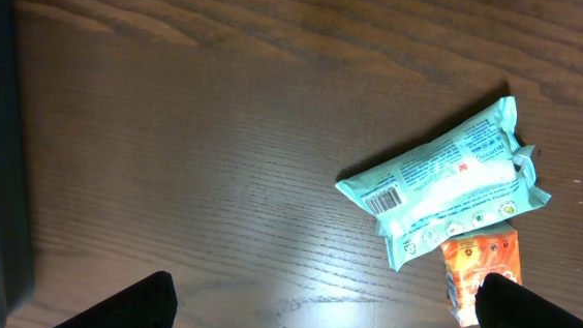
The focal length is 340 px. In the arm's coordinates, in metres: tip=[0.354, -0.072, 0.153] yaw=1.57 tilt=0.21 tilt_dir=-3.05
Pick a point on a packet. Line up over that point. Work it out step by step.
Packet: pixel (480, 251)
Where the gripper would land: (326, 163)
Gap right in the image ≈ 0.109 m
Gap up in the image ≈ -0.054 m
Image right, in the arm's axes = (cos(yaw), sin(yaw)) = (cos(1.57), sin(1.57)) = (0.001, 1.000)
Image up, in the arm's axes = (-sin(yaw), cos(yaw)) = (-1.000, 0.001)
Move = gap right · image right + gap up · image up = 0.109 · (0.001, 1.000) + (-0.054) · (-1.000, 0.001) = (0.054, 0.109) m
Goal = tip + move = (0.354, -0.072) + (0.054, 0.109) = (0.408, 0.037) m
Length of the move = √(0.054² + 0.109²) = 0.122 m
Lined up before the move (within 0.02 m)? 0.122 ≥ 0.02, so no
